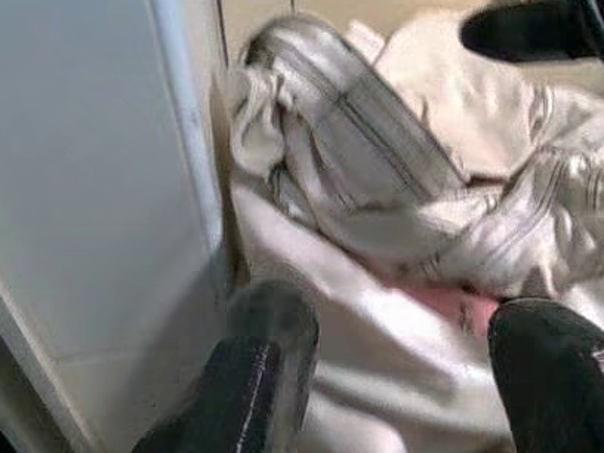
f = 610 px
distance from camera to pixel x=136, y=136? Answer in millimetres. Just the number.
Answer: 288
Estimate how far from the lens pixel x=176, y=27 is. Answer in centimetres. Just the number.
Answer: 25.7
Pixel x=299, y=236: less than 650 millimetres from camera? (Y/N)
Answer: Y
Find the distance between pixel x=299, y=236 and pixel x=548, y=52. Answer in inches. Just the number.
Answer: 5.7
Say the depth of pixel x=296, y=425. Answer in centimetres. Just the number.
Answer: 8.0
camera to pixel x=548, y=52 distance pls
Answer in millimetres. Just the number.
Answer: 246
